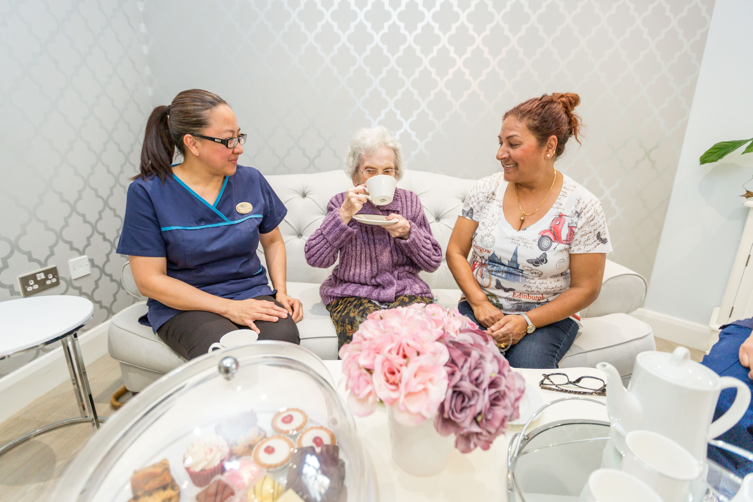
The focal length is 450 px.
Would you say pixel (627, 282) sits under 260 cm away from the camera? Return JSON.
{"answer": true}
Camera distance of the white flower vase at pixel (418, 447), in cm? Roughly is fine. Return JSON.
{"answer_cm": 72}
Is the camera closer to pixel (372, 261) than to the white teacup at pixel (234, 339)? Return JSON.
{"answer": false}
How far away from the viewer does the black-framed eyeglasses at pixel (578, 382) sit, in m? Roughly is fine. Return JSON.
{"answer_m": 0.98}
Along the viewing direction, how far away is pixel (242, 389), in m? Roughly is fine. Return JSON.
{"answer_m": 0.64}
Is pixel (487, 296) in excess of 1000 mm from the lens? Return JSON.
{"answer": true}
